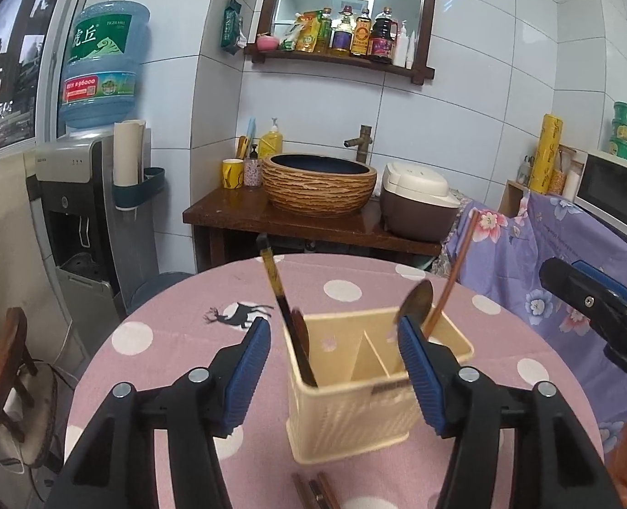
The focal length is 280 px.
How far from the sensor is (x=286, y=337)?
0.193 metres

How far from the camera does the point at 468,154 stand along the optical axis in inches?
41.84

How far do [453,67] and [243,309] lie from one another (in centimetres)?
121.8

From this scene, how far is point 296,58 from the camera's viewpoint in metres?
0.918

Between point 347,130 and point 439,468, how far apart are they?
114.0 centimetres

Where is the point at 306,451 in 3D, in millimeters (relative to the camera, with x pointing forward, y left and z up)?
(218, 10, -187)

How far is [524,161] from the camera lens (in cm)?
101.5

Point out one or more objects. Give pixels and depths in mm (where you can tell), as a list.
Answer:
- cream utensil caddy [357, 392]: 165 mm
- rice cooker [420, 205]: 693 mm
- pink dotted table [165, 354]: 331 mm
- black chopstick [284, 308]: 186 mm
- microwave [626, 200]
- woven basin [318, 186]: 759 mm

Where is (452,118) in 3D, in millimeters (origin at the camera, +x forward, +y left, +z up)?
(999, -592, 591)

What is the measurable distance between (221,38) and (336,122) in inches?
22.90

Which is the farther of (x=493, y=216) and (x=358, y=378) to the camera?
(x=493, y=216)

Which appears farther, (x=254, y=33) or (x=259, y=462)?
(x=254, y=33)

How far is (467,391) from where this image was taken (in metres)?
0.069

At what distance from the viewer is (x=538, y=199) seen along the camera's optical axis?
0.853m

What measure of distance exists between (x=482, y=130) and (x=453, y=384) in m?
1.311

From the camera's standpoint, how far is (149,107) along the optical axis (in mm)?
697

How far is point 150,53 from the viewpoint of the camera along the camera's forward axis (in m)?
0.607
